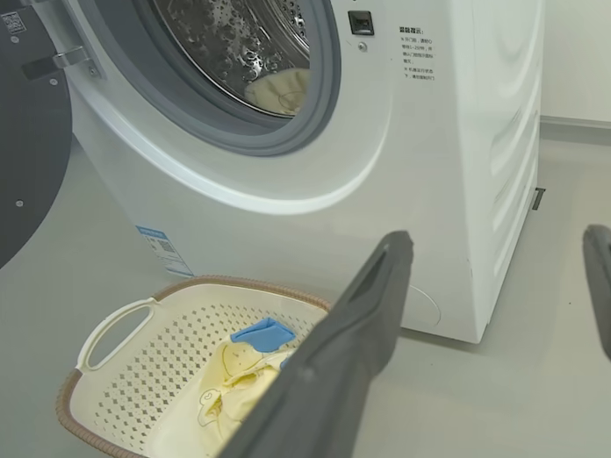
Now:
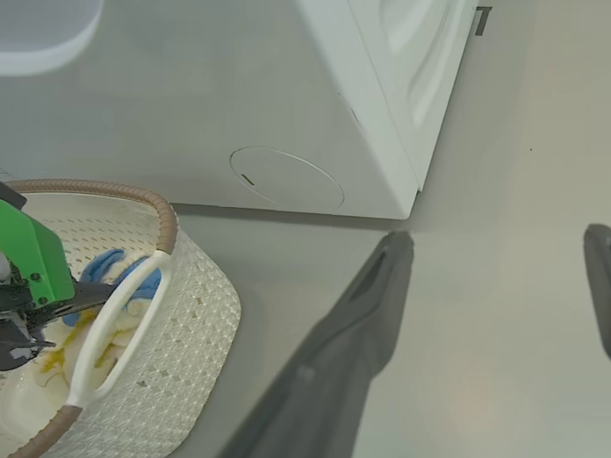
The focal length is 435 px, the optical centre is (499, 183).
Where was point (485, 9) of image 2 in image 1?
[540, 190]
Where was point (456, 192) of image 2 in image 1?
[513, 329]
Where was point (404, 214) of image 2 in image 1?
[477, 339]
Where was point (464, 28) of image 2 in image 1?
[527, 203]
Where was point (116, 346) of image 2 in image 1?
hidden
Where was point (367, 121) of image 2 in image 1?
[477, 275]
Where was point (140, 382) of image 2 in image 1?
hidden
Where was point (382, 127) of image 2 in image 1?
[482, 279]
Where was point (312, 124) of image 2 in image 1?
[443, 272]
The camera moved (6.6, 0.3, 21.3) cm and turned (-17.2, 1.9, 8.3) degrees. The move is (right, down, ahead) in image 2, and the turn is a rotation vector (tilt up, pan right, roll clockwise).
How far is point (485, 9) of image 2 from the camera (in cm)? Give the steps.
Same point in image 1: (540, 190)
Lens distortion: small
With the camera's turn undone = (540, 190) rotated by (17.2, -1.9, -8.3) degrees = (518, 51)
Disparity in y = 51 - 9 = 42 px
Pixels from centre = 51 - 183 = -132 px
Depth = (focal length * move down - pixels from centre * move ahead) / disparity = (435 * 0.3 - (-132) * 21.3) / 42 = (130.5 - (-2811.6)) / 42 = 2942.1 / 42 = 70.0 cm
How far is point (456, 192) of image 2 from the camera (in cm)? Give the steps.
Same point in image 1: (513, 329)
Lens distortion: small
With the camera's turn undone = (513, 329) rotated by (17.2, -1.9, -8.3) degrees = (509, 191)
Disparity in x = 509 - 456 = 53 px
Pixels from centre = 509 - 499 = 10 px
Depth = (focal length * move right - pixels from centre * move ahead) / disparity = (435 * 6.6 - 10 * 21.3) / 53 = (2871 - 213) / 53 = 2658 / 53 = 50.2 cm
